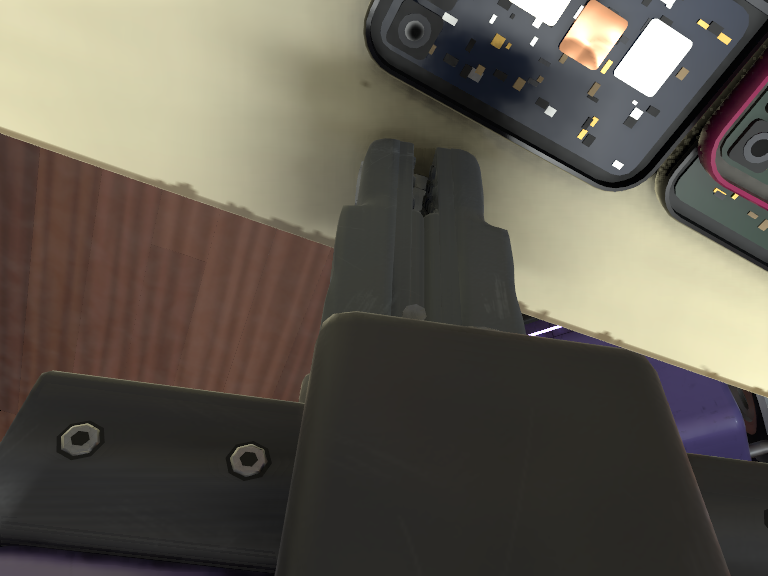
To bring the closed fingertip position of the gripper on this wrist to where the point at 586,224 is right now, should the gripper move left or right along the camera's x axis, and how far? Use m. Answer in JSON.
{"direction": "right", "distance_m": 0.045}

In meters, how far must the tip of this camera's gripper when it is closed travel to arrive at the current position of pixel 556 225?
0.038

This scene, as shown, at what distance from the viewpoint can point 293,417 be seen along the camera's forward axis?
0.241 feet

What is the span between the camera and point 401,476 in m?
0.045

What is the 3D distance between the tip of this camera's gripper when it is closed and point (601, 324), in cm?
6.9

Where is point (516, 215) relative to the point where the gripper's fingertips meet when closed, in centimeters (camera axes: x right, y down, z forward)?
(2.6, 0.5, 0.6)

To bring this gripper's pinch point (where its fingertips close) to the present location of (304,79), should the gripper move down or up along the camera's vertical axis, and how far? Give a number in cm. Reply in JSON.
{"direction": "up", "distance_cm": 2.4}

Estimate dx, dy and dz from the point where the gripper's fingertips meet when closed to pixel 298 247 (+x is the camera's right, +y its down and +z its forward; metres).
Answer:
(-0.146, -0.042, 0.872)

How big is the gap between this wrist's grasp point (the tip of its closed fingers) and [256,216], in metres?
0.042

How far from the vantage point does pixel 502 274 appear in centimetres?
11.5

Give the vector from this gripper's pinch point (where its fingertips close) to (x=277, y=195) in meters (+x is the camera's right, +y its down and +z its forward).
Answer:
(-0.035, 0.000, 0.005)

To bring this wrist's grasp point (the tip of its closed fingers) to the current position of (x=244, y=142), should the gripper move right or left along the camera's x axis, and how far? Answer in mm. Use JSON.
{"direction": "left", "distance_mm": 41}

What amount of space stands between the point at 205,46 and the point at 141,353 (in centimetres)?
111.2

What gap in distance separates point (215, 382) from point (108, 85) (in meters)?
1.104

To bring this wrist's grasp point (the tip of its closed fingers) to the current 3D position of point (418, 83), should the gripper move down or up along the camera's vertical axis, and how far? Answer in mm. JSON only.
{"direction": "up", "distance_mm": 21}

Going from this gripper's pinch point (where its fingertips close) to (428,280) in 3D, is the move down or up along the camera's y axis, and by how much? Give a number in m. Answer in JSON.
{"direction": "down", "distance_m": 0.022}

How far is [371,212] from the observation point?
12.2cm

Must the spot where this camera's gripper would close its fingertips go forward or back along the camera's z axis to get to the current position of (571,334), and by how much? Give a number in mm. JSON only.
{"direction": "forward", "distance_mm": 692}

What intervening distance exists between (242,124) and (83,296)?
1.062m

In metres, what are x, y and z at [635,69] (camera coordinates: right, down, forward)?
(0.054, -0.047, 0.135)
